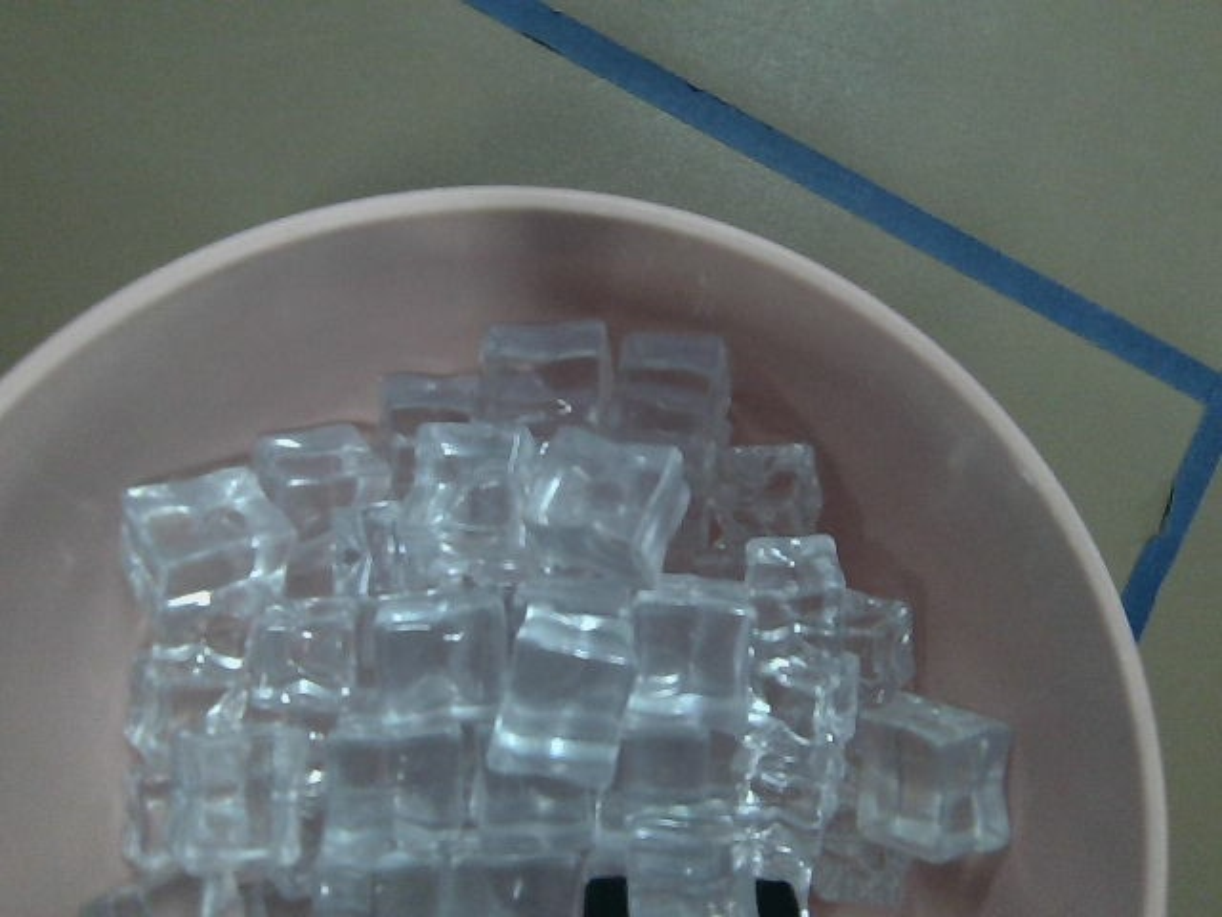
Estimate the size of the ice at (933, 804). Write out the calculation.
Actual size ≈ 2.9 cm
Endpoints: (933, 702), (933, 862)
Size in the image = 862 − 702 = 160 px
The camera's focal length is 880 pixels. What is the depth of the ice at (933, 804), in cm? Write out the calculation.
Distance from the camera = focal length × actual size / size in the image = 880 × 2.9 / 160 = 15.9 cm
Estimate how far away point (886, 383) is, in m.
0.146
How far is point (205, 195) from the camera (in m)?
0.217
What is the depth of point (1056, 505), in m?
0.137
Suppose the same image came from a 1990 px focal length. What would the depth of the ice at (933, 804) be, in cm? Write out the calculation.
Distance from the camera = focal length × actual size / size in the image = 1990 × 2.9 / 160 = 36.1 cm
